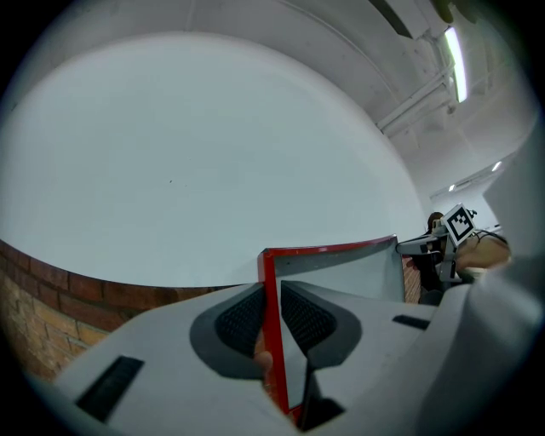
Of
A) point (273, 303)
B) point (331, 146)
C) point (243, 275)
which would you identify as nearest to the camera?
point (273, 303)

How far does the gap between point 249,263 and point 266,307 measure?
0.158ft

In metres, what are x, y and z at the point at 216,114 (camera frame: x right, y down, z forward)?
(-0.091, -0.169, 0.166)

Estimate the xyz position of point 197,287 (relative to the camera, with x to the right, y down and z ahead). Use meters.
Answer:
(-0.071, 0.066, 0.103)

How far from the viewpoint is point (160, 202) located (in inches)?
4.24

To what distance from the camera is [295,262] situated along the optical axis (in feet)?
0.493

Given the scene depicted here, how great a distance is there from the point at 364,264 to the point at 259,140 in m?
0.297

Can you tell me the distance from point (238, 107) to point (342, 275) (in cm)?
34.5

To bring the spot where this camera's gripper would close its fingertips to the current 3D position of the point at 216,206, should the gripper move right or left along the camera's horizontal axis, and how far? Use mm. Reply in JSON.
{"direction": "left", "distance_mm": 68}

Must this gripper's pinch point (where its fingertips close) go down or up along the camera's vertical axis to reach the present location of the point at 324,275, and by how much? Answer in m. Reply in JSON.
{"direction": "down", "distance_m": 0.028}

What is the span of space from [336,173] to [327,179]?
1.86 inches

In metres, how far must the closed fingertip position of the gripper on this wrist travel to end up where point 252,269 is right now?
0.036

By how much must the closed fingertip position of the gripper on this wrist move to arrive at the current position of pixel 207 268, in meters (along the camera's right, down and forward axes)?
(-0.071, -0.004, 0.003)

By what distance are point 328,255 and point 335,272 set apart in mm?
29

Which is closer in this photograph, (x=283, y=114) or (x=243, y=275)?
(x=243, y=275)

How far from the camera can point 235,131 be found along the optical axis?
17.1cm

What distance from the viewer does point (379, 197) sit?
1.130 ft

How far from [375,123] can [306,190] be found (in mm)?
1940

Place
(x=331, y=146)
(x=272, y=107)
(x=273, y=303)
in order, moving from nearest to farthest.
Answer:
(x=273, y=303) → (x=272, y=107) → (x=331, y=146)

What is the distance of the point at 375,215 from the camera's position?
292 millimetres

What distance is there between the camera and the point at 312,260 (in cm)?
16.2

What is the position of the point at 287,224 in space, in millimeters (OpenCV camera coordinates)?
(19, 8, 164)

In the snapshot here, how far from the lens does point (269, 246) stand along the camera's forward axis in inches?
5.74

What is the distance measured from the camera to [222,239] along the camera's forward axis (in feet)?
0.415

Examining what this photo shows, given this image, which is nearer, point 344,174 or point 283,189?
point 283,189

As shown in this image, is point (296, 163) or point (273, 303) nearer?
point (273, 303)

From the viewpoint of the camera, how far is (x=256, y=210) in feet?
0.497
